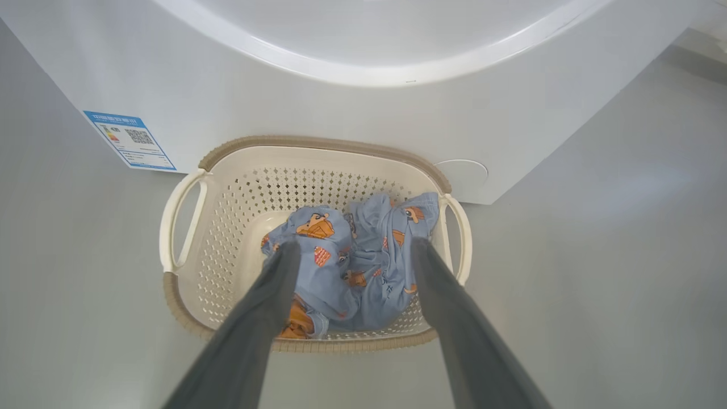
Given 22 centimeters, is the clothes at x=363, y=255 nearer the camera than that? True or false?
false

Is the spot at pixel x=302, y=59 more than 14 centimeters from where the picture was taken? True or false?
true

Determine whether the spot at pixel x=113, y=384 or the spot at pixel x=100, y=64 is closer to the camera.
spot at pixel x=100, y=64

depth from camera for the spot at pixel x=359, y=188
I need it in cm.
39.2

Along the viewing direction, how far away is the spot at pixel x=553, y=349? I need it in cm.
39.9

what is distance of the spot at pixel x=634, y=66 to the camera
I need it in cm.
24.5

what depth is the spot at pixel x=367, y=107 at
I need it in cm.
29.6

